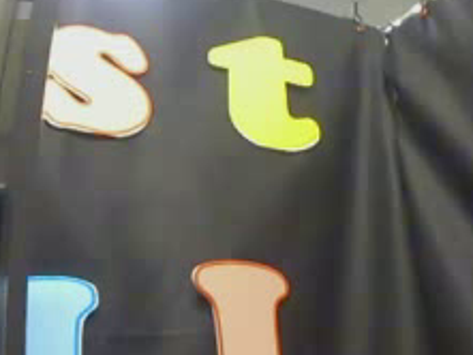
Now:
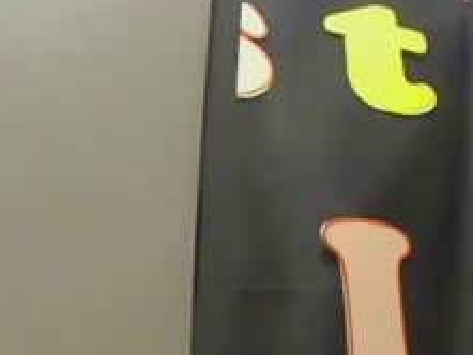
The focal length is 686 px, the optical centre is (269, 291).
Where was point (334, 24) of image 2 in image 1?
[219, 57]
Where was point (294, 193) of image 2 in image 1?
[166, 235]
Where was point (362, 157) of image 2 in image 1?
[240, 195]
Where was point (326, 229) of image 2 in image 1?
[199, 272]
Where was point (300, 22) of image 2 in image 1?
[183, 56]
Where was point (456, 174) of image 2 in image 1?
[340, 211]
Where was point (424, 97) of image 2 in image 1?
[308, 132]
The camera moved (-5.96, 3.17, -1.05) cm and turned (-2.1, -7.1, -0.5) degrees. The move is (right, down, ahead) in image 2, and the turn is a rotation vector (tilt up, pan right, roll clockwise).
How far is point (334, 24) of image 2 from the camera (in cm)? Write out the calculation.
In image 1: (219, 57)
Lens distortion: too large to triangulate
Depth by eye ≈ 109.1 cm
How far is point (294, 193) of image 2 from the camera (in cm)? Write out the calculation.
In image 1: (166, 235)
Lens distortion: too large to triangulate
Depth by eye ≈ 95.8 cm
